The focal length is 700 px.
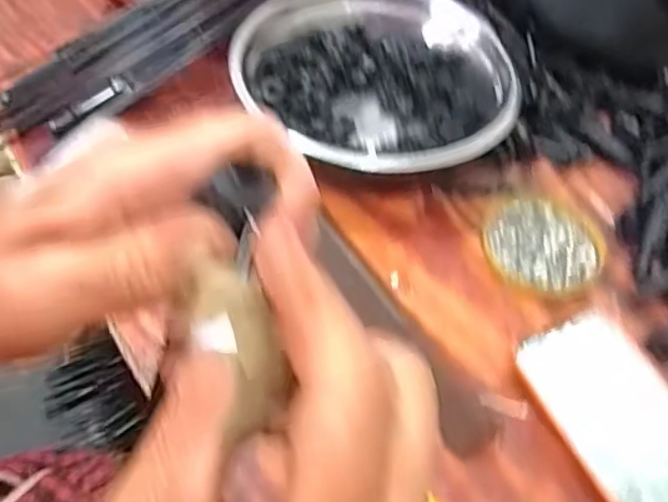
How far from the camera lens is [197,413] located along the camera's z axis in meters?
0.169

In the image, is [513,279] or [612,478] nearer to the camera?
[612,478]

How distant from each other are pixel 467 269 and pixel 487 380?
81mm

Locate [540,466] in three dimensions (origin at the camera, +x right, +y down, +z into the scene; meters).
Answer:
(0.119, 0.123, 0.415)

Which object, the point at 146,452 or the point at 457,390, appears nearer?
the point at 146,452

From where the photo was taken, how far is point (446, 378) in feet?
1.431

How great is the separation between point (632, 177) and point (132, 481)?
480 millimetres

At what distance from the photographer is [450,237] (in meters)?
0.507

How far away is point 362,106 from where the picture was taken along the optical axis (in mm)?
596

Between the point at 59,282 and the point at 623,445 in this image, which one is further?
the point at 623,445

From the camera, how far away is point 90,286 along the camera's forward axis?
191 millimetres

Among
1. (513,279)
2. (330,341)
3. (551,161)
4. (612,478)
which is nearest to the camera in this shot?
(330,341)

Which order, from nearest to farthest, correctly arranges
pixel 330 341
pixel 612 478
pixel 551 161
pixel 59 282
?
pixel 330 341, pixel 59 282, pixel 612 478, pixel 551 161

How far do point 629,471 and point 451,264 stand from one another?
0.168 m

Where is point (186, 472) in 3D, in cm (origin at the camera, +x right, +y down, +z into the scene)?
(-3.3, 5.0, 16.6)

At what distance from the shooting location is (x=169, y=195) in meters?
0.194

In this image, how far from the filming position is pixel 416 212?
1.738 ft

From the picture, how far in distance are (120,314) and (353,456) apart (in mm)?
84

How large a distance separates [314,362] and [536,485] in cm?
29.8

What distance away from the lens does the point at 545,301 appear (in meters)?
0.475

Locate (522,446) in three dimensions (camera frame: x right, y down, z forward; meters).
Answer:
(0.111, 0.114, 0.422)

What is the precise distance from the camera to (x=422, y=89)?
57.3 cm

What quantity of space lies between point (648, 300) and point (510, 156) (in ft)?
0.508
